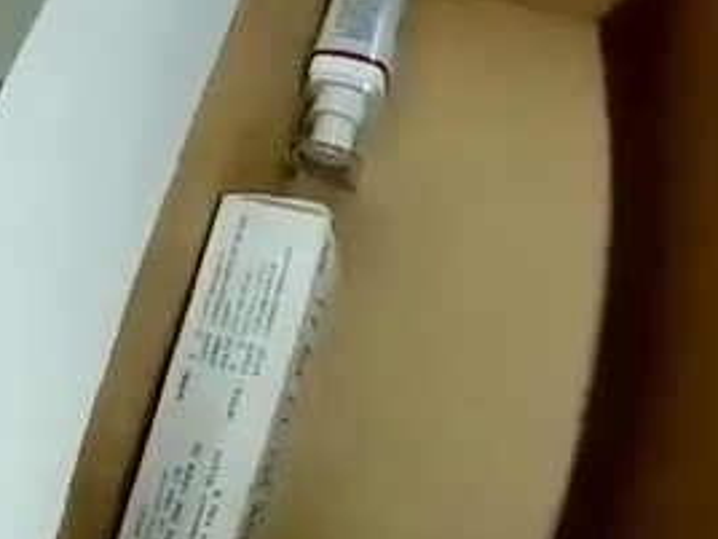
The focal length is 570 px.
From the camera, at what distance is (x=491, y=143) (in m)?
0.219

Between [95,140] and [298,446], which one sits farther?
[95,140]

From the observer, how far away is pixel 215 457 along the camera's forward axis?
11.7cm

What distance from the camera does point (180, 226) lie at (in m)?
0.125

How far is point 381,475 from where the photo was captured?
0.584ft

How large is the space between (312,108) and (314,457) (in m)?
0.121

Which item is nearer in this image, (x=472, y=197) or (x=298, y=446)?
(x=298, y=446)

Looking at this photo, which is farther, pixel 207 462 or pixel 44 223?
pixel 44 223

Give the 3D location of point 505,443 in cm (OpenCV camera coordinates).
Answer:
(5.2, 5.6, 18.2)

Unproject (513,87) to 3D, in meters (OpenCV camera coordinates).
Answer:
(0.069, -0.078, 0.229)

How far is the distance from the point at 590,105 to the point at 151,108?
0.191 meters

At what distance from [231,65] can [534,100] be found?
139 mm

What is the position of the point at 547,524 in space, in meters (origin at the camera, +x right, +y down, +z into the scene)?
(0.070, 0.081, 0.173)

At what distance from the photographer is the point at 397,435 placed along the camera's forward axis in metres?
0.182

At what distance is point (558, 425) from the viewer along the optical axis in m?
0.185

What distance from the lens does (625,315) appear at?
19.7 centimetres

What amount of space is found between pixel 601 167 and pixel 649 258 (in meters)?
0.043

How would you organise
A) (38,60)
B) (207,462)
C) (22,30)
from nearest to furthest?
(207,462), (38,60), (22,30)

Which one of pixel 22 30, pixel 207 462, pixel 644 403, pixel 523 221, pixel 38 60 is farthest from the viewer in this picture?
pixel 22 30

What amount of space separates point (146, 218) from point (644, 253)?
0.640 feet

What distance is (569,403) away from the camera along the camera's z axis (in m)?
0.187

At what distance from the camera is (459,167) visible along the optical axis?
21.5 cm

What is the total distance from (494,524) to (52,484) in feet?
0.530
